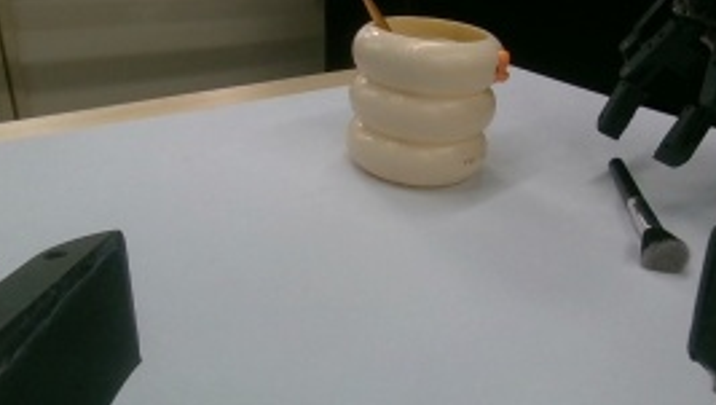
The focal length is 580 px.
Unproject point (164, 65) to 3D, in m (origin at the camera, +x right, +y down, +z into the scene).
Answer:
(-0.552, -0.391, 1.663)

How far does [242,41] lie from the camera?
1823 mm

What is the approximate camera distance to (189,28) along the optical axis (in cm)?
167.4

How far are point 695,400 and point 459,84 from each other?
214mm

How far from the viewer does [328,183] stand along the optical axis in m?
0.40

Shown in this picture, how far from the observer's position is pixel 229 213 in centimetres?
35.0

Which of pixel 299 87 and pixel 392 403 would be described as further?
pixel 299 87

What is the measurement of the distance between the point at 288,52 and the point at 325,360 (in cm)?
182.9

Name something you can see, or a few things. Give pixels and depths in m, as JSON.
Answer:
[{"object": "black-handled makeup brush", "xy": [631, 202], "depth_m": 0.391}, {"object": "cream ringed holder", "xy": [419, 103], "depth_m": 0.372}]

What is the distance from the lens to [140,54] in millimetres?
1600

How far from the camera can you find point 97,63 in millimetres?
1526

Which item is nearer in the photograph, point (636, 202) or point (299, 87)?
point (636, 202)

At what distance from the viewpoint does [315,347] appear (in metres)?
0.25

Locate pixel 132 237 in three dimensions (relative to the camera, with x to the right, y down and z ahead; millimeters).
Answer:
(-124, 19, 317)

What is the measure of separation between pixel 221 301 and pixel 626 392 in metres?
0.18

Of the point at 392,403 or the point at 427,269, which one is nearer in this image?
the point at 392,403

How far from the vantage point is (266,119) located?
1.625 feet

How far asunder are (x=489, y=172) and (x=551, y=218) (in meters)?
0.07
